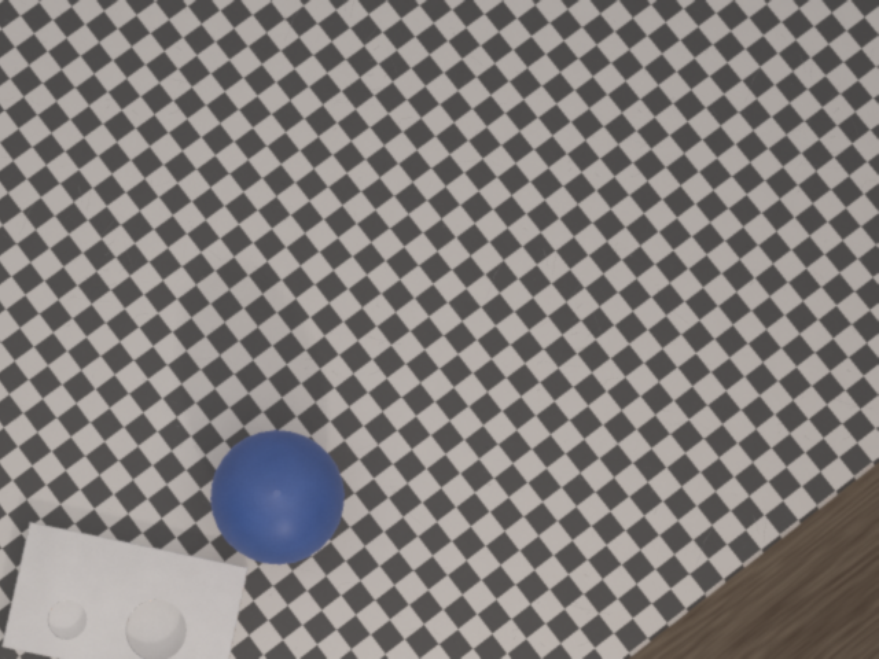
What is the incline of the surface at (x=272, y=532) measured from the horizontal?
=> approximately 34 degrees
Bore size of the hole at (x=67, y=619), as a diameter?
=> approximately 2.0 cm
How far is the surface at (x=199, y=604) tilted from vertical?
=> approximately 90 degrees
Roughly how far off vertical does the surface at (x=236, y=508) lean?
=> approximately 51 degrees
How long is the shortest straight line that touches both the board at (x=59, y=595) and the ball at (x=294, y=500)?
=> approximately 1.1 cm
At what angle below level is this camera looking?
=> approximately 80 degrees
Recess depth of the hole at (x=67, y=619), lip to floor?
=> approximately 0.5 cm
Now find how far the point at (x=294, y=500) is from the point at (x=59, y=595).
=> approximately 13.8 cm
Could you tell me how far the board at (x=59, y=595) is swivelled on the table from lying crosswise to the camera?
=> approximately 11 degrees
